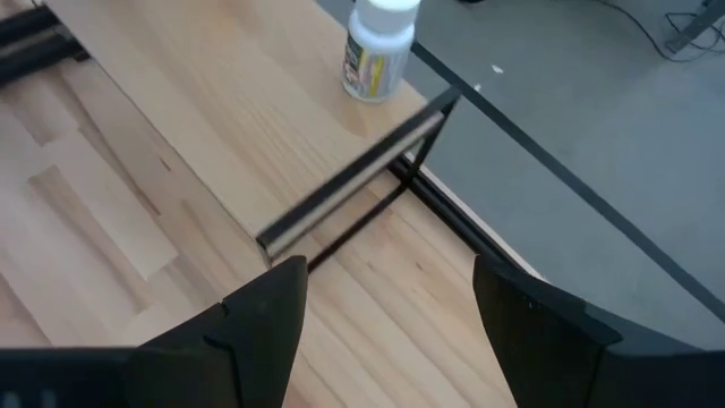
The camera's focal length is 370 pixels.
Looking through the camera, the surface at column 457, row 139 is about 5.1 feet away.
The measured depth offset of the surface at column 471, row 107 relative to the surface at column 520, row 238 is 0.7 feet.
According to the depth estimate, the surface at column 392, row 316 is 1.3 feet from the camera.
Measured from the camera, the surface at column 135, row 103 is 1.0 feet away.
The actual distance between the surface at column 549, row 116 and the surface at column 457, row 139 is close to 1.7 feet.
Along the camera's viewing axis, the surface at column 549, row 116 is 5.6 feet out.
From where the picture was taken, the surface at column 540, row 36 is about 6.2 feet away.
